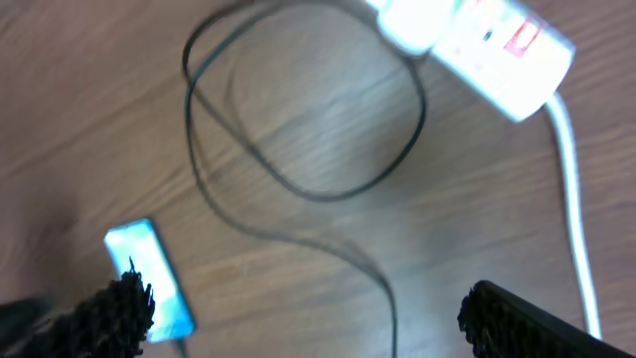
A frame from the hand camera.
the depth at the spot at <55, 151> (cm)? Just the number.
40.9

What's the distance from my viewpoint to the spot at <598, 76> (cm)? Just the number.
27.1

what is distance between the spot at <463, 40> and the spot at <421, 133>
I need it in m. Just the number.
0.087

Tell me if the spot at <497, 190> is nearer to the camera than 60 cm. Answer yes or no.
Yes

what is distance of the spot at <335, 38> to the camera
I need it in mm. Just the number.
310

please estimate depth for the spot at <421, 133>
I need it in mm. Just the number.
310

